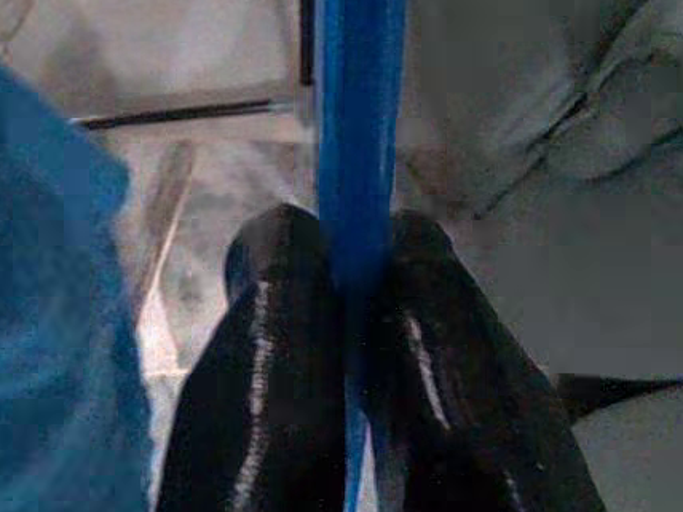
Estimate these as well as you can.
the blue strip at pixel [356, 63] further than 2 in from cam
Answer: Yes.
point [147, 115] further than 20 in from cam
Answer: Yes.
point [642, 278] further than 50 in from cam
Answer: No.
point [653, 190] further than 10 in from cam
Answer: Yes.
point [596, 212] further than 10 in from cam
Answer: Yes.
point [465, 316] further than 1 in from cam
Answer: Yes.
